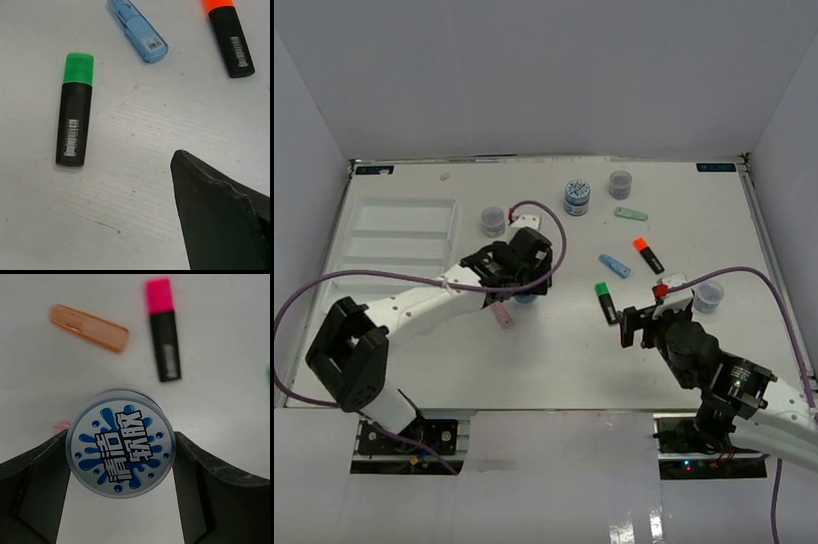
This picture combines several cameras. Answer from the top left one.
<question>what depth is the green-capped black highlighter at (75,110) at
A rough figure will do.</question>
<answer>31 cm</answer>
